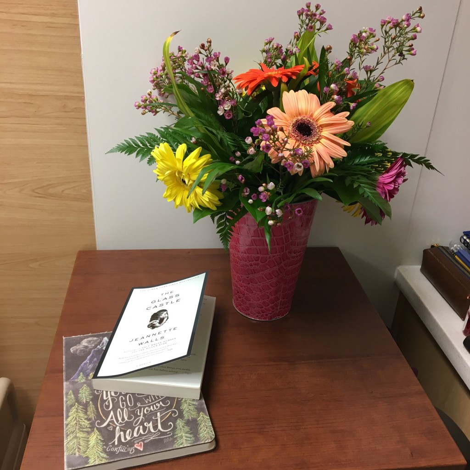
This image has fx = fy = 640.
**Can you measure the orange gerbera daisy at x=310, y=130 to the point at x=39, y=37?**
48.5 cm

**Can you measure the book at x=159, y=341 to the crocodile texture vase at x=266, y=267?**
18.6 cm

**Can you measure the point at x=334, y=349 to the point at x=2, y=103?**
65.3 cm

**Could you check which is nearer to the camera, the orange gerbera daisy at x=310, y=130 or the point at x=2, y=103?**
the orange gerbera daisy at x=310, y=130

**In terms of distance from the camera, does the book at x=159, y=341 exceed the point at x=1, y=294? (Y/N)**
N

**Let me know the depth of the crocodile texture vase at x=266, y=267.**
92.5 cm

